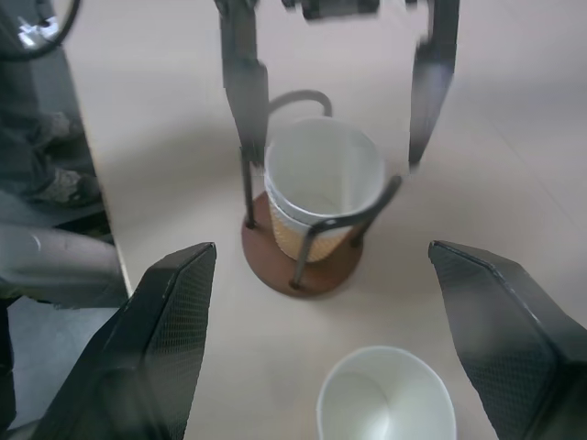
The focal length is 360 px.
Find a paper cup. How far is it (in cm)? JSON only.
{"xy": [382, 393], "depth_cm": 25.9}
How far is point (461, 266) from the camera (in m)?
0.09
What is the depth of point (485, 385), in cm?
7.5
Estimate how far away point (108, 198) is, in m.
0.33
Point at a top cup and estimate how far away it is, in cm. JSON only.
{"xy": [325, 169], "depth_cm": 26.8}
